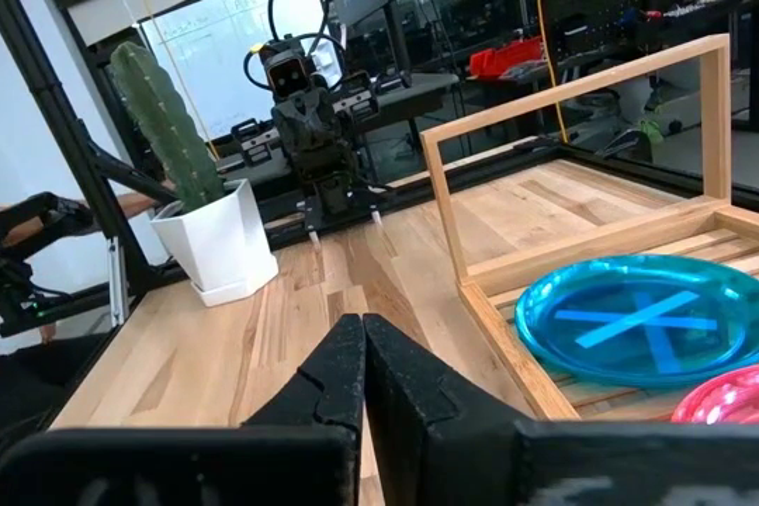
Moving sideways at a steady speed, the cactus would exit the picture slowest by heading which way, left or right?
1. left
2. right
2.
From which side should air be blown at the teal plate located at (x=638, y=321) to move it away from the photo's middle, left or right?
1. left
2. right
1.
